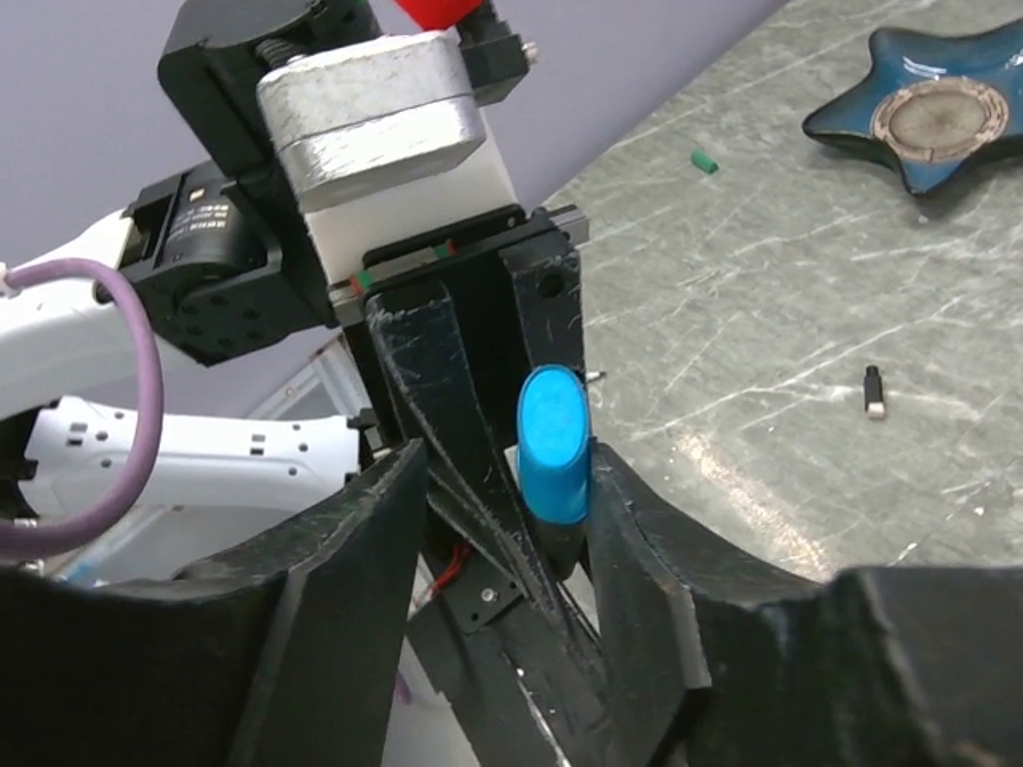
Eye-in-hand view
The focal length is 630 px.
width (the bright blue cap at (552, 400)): 1.5 centimetres
